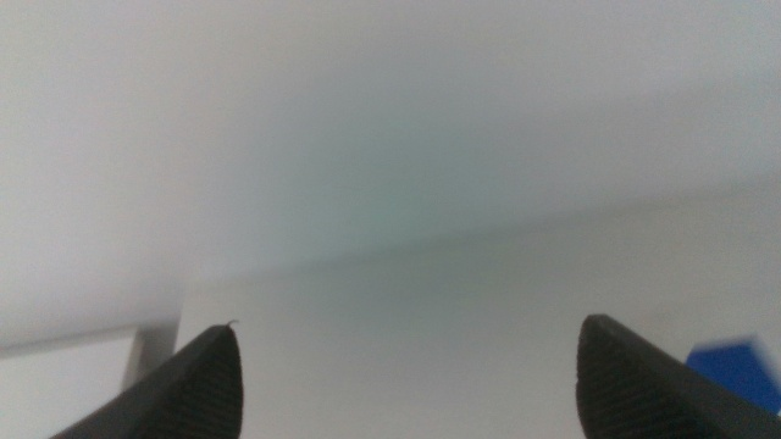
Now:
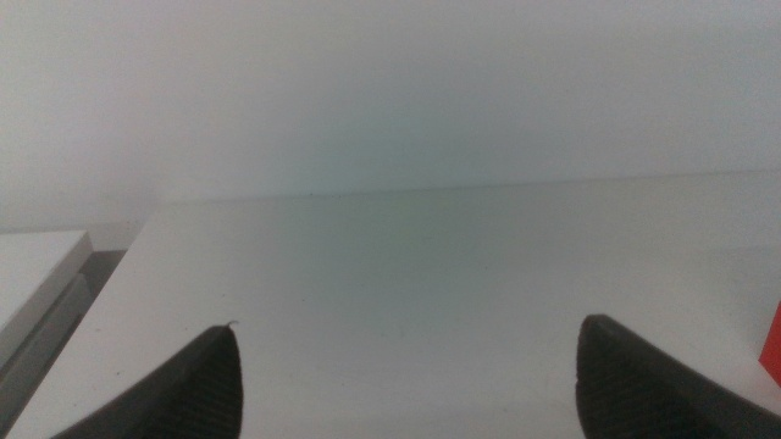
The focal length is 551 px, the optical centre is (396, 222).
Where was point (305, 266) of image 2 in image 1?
[322, 364]
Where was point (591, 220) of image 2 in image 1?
[547, 289]
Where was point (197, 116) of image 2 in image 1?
[212, 230]
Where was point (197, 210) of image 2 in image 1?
[222, 298]
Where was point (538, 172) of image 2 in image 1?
[505, 230]
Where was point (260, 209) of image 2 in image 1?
[275, 293]
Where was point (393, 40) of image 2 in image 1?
[372, 156]
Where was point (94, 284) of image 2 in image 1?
hidden
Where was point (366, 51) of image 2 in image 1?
[350, 167]
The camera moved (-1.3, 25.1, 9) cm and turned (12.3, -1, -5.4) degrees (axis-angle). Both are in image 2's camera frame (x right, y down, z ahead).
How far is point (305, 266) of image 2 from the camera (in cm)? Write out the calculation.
Same point in image 1: (322, 364)
Lens distortion: small
Without the rotation = (322, 364) rotated by (-12.3, 1, 5.4) degrees = (306, 491)
Parallax in y = 491 - 266 = 225 px
Pixels from centre = 491 - 222 = 269 px
Depth = (focal length × move down - pixels from centre × move ahead) / parallax = (551 × 25.1 - 269 × 9) / 225 = (13830.1 - 2421) / 225 = 11409.1 / 225 = 50.7 cm
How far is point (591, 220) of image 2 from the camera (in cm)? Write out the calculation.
Same point in image 1: (547, 289)
Lens distortion: small
Without the rotation = (547, 289) rotated by (-12.3, 1, 5.4) degrees = (553, 430)
Parallax in y = 430 - 220 = 210 px
Pixels from centre = 430 - 222 = 208 px
Depth = (focal length × move down - pixels from centre × move ahead) / parallax = (551 × 25.1 - 208 × 9) / 210 = (13830.1 - 1872) / 210 = 11958.1 / 210 = 56.9 cm
